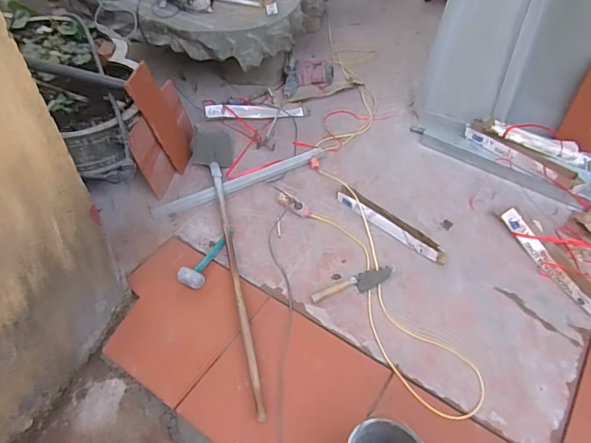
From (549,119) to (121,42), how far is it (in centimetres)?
221.9

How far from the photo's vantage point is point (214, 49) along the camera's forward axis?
2.171 meters

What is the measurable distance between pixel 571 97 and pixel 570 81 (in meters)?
0.089

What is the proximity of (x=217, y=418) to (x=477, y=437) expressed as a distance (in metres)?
0.808

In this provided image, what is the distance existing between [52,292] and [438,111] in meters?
1.907

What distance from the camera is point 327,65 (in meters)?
2.724

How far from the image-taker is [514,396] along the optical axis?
1468mm

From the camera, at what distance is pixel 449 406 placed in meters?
1.428

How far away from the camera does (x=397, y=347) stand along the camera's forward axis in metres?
1.525

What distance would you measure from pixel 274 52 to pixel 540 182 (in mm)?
1432

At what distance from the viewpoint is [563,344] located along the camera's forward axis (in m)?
1.530

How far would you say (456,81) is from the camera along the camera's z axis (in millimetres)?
2195

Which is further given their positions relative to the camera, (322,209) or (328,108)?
(328,108)

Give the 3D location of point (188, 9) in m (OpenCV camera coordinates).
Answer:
(-0.553, -1.094, 2.301)

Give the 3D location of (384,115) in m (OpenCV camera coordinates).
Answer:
(0.491, -0.585, 2.456)

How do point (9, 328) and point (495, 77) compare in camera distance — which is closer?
point (9, 328)

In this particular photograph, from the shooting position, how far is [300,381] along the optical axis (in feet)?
4.772

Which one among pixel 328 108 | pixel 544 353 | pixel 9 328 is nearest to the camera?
pixel 9 328

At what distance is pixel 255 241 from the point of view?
6.173 ft

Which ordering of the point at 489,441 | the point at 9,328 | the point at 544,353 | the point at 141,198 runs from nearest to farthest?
the point at 9,328 < the point at 489,441 < the point at 544,353 < the point at 141,198

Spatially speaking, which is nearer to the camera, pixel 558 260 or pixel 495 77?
pixel 558 260

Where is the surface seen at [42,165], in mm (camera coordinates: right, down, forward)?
(-620, -137, 1093)

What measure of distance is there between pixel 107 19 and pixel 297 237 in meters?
1.619
